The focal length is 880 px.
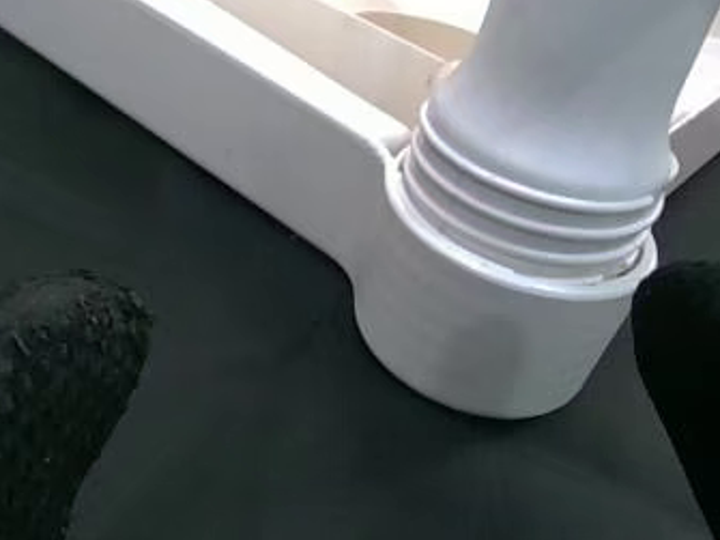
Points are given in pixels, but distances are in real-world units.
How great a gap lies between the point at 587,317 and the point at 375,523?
64 mm

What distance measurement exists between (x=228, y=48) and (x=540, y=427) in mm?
127

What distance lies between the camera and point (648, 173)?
0.183 m

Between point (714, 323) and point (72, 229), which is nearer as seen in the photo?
point (714, 323)

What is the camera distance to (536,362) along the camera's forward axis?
0.667 ft

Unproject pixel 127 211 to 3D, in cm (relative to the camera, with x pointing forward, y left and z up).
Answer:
(24.0, 6.5, 1.6)

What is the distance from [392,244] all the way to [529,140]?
0.043 metres

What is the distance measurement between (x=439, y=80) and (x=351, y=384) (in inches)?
3.03

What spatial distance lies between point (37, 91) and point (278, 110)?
0.089 m

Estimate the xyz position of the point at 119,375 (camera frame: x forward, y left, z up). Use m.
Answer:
(0.093, 0.026, -0.011)

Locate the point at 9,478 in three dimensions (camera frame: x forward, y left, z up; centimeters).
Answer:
(6.9, 2.8, -1.6)

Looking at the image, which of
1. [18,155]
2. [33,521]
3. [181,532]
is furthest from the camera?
[18,155]

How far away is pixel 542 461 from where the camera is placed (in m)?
0.219

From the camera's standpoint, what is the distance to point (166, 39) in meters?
0.238

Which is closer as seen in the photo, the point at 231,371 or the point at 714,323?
the point at 714,323

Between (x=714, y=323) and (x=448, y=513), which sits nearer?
(x=714, y=323)

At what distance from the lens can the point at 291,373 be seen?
0.708 feet

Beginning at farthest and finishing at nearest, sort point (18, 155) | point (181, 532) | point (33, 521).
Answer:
1. point (18, 155)
2. point (181, 532)
3. point (33, 521)

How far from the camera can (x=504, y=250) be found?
18.6cm

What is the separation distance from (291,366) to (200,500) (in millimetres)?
46

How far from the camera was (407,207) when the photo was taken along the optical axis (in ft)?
0.652

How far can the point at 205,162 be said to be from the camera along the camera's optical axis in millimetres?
256

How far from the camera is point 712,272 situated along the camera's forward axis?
96mm
